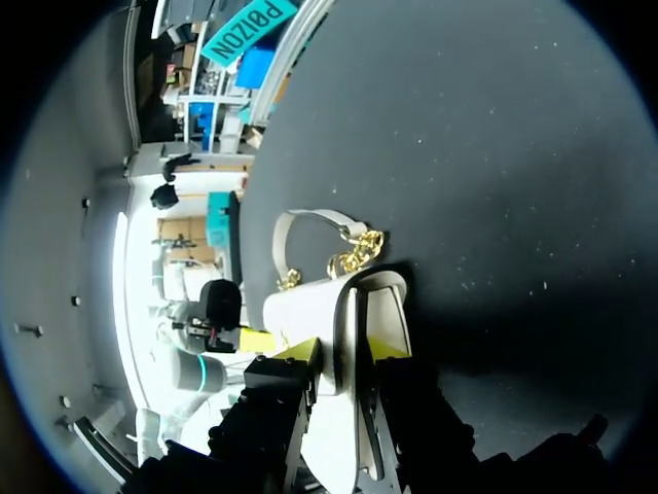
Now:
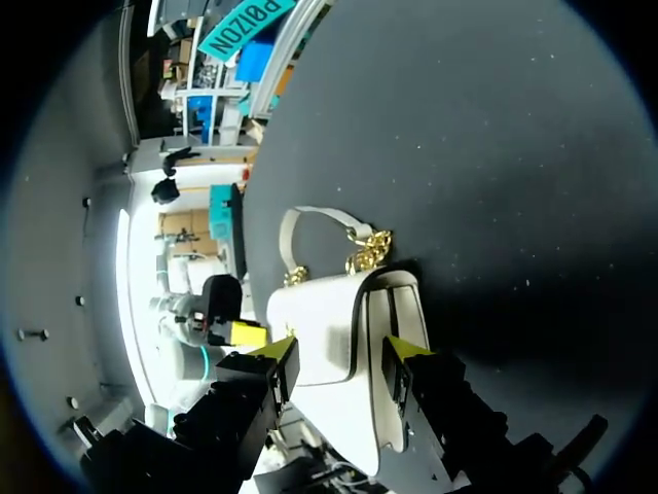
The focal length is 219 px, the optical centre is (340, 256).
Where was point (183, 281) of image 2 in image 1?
[179, 287]
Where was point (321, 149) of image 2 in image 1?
[316, 151]
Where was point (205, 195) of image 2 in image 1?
[203, 202]
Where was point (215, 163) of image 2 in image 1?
[214, 170]
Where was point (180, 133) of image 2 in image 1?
[181, 139]
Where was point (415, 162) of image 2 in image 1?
[413, 157]
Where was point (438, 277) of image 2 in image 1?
[439, 280]
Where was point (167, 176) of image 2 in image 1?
[166, 181]
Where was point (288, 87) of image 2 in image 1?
[286, 92]
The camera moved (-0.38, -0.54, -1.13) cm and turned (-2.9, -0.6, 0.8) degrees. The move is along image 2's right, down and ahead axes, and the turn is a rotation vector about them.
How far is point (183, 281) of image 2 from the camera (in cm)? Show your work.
Match in image 1: (179, 287)
Lens distortion: too large to triangulate
Depth ≈ 186.4 cm
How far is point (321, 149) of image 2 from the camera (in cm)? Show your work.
Match in image 1: (316, 151)
Lens distortion: too large to triangulate
Depth ≈ 22.1 cm
